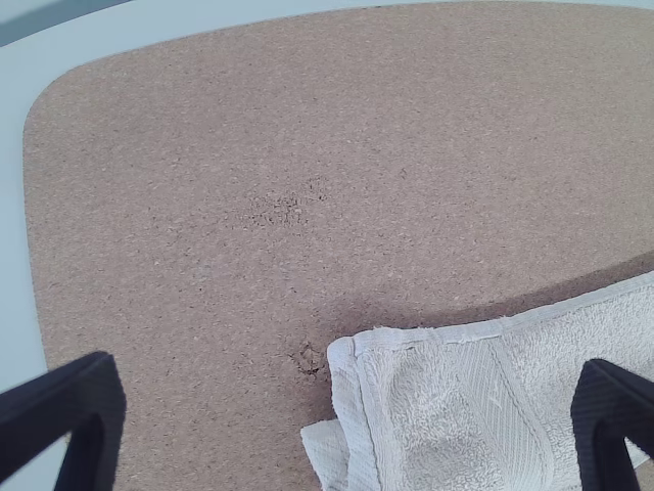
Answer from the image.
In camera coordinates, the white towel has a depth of 22.8 centimeters.
